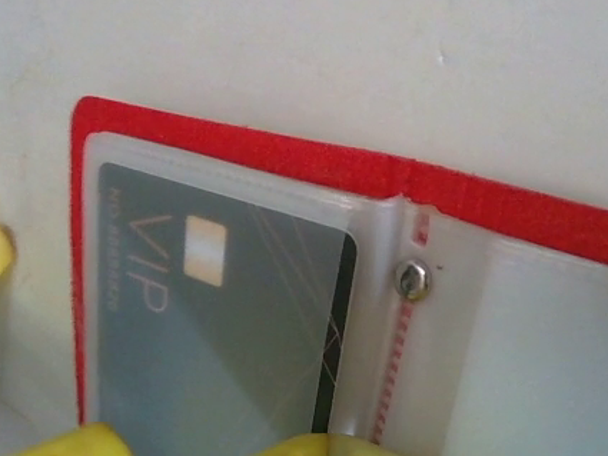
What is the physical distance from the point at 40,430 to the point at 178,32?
5.48 inches

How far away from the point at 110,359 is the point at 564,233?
0.107 meters

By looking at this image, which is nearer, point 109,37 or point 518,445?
point 518,445

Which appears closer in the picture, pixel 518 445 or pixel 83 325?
pixel 518 445

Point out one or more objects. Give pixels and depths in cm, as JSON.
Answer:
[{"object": "dark grey VIP credit card", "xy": [223, 333], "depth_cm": 11.0}]

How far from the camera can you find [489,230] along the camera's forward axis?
8.0 cm

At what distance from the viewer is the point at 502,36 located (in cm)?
7.7

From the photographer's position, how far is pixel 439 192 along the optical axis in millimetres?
83

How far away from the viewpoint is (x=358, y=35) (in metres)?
0.091

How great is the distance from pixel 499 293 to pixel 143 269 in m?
0.076

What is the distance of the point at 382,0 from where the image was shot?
8.7cm

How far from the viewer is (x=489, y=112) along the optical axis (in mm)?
79

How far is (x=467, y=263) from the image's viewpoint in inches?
3.15

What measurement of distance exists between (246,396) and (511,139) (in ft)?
0.223

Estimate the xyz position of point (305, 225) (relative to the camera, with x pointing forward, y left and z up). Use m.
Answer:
(0.094, 0.000, 0.000)

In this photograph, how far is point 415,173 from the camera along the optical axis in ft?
0.280

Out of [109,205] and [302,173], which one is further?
[109,205]

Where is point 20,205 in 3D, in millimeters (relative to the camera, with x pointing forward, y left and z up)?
(167, 83, 7)
